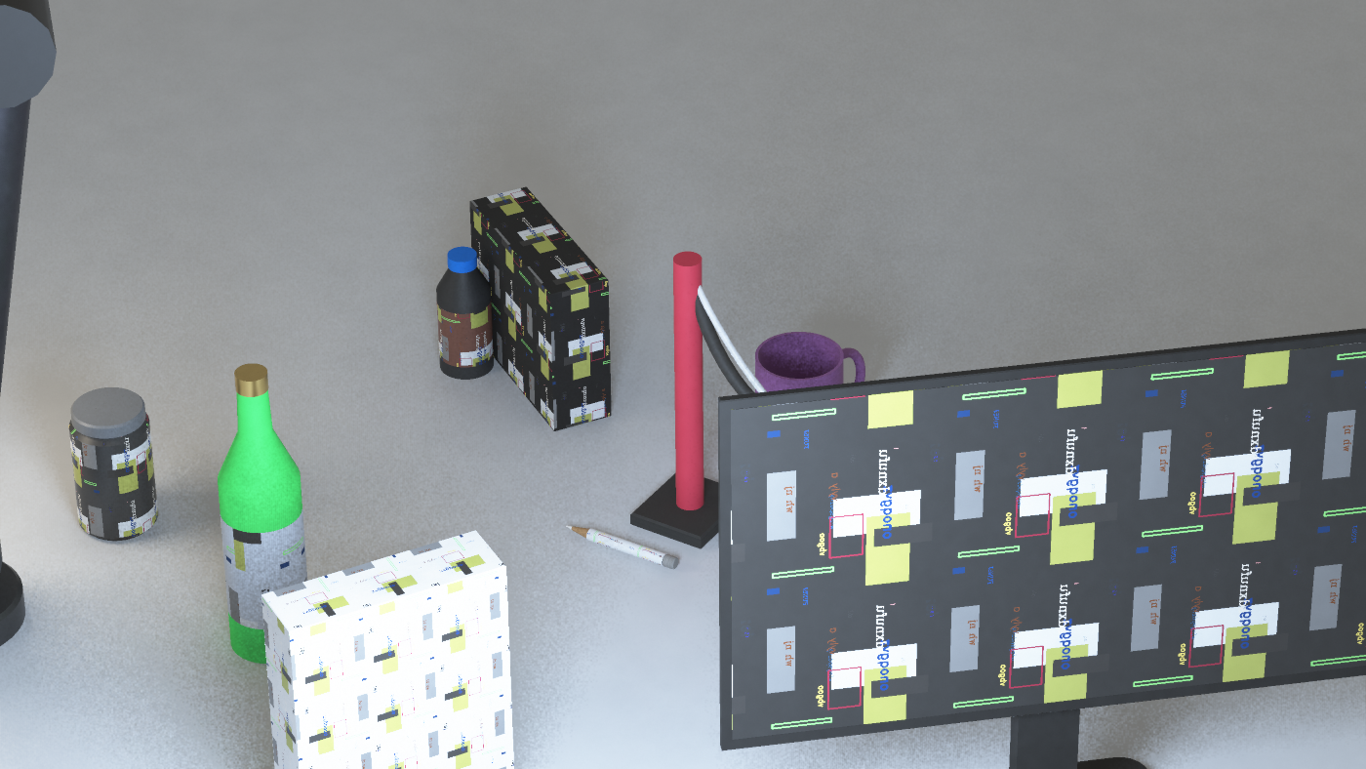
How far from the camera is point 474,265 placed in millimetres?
4500

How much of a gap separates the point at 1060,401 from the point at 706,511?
0.722m

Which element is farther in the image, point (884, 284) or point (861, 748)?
point (884, 284)

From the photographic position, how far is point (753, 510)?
3681mm

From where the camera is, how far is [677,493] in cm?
432.7

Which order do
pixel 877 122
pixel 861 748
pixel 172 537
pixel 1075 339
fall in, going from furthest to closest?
pixel 877 122 → pixel 1075 339 → pixel 172 537 → pixel 861 748

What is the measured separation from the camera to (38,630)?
165.43 inches

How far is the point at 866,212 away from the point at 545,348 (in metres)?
0.534

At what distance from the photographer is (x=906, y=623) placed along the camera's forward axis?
3.774 m

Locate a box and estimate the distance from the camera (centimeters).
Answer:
(544, 308), 440.5 centimeters

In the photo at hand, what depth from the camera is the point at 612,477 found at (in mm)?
4404

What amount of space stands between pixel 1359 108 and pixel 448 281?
112.9cm

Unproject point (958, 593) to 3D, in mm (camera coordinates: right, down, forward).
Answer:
(233, 177, 3766)

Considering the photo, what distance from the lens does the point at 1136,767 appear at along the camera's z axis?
399.8 cm

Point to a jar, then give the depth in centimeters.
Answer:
[112, 464], 426.5 centimeters

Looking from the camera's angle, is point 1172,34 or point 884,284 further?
point 1172,34

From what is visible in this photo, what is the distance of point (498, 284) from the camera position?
4.516m

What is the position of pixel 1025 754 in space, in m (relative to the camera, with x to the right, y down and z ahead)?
(0.300, 0.324, 3.890)

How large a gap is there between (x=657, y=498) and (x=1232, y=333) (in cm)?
67.1
